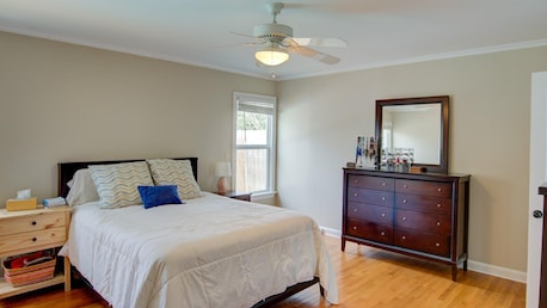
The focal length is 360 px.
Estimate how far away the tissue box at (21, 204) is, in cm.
320.5
